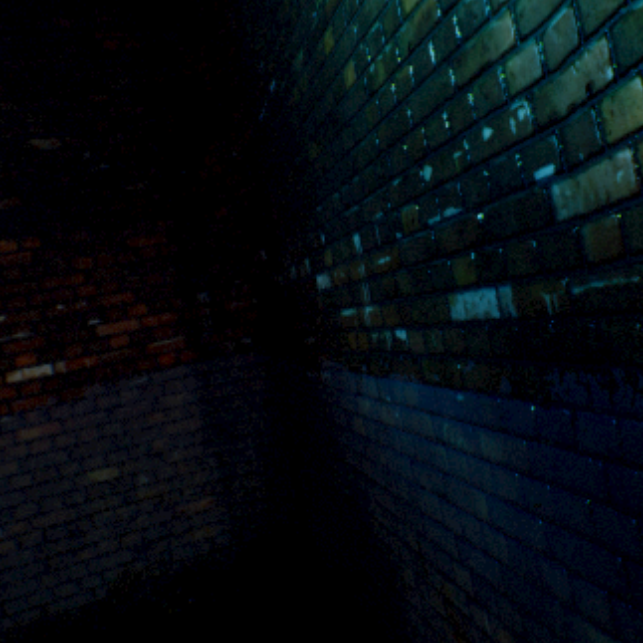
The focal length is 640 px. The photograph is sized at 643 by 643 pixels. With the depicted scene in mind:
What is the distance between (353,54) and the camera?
2.08 metres

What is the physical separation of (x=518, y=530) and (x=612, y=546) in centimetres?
39

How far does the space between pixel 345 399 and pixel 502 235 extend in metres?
1.72

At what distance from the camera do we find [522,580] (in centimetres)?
167

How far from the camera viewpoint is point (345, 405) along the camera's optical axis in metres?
3.04

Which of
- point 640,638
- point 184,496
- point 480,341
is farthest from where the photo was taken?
point 184,496

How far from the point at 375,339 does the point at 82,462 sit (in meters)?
2.84

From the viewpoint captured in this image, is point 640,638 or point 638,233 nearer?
point 638,233

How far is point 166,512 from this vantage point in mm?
4631

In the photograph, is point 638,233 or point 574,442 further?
point 574,442

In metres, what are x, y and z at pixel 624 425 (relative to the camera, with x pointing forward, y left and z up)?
(1.15, -0.57, -0.19)

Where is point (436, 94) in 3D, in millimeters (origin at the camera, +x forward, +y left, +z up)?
(1575, -303, 588)

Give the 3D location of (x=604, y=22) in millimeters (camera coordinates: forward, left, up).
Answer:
(934, -454, 478)

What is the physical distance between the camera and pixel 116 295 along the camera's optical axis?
15.0ft

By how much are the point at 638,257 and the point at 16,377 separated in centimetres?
424

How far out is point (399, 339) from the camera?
2.19m

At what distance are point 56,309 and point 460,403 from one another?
3.42 metres

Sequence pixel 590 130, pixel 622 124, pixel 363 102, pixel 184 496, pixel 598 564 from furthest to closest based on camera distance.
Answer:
pixel 184 496 → pixel 363 102 → pixel 598 564 → pixel 590 130 → pixel 622 124

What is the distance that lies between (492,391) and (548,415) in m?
0.24

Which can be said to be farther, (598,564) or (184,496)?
(184,496)

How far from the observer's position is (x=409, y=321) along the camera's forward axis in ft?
6.79

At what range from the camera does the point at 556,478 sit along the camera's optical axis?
4.64ft

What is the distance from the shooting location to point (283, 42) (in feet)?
9.43
